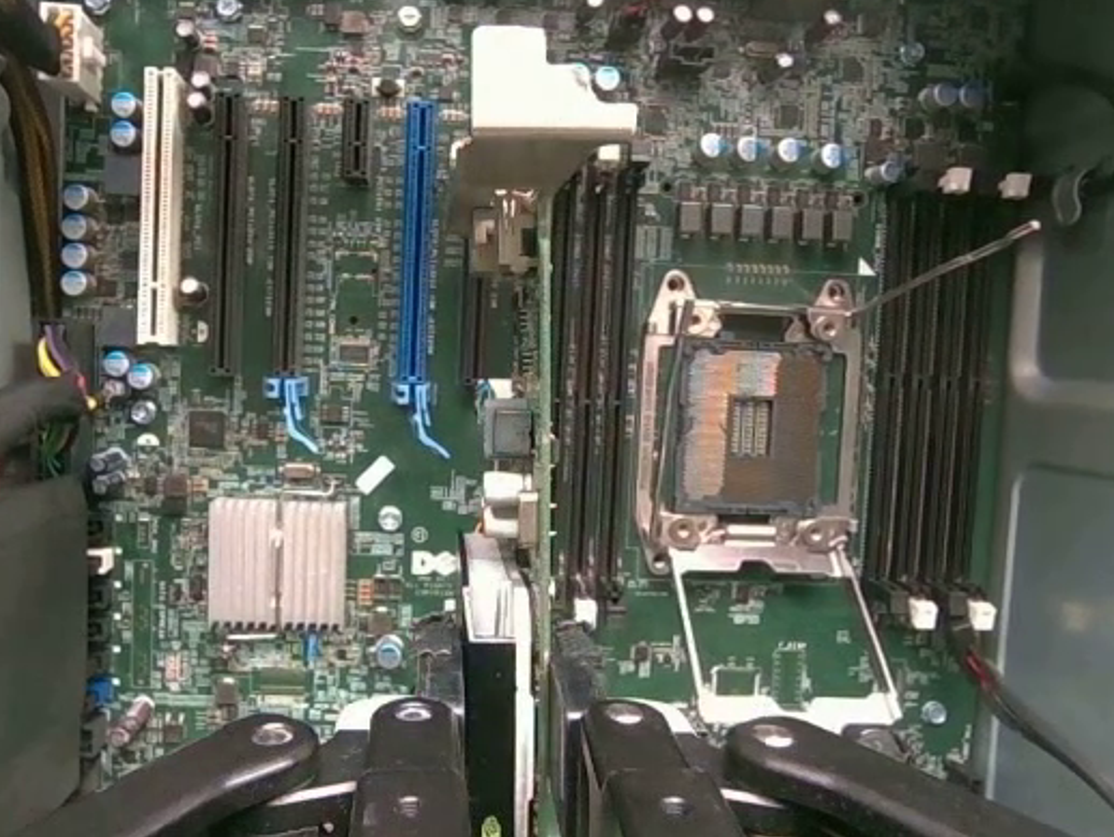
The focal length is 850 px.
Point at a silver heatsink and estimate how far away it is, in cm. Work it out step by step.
Pixel: (276, 549)
Endpoints: (210, 562), (345, 566)
Size in pixels = √((345 − 210)² + (566 − 562)²) = 135 px
Physical size ≈ 4.4 cm
Depth = focal length × physical size ÷ size in pixels = 850 × 4.4 ÷ 135 = 27.7 cm
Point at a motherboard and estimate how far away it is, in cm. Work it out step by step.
Pixel: (349, 381)
Endpoints: (99, 374), (897, 370)
Size in pixels = √((897 − 99)² + (374 − 370)²) = 798 px
Physical size ≈ 26.5 cm
Depth = focal length × physical size ÷ size in pixels = 850 × 26.5 ÷ 798 = 28.2 cm
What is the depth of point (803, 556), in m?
0.28
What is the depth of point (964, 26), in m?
0.29
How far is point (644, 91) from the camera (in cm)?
28.1
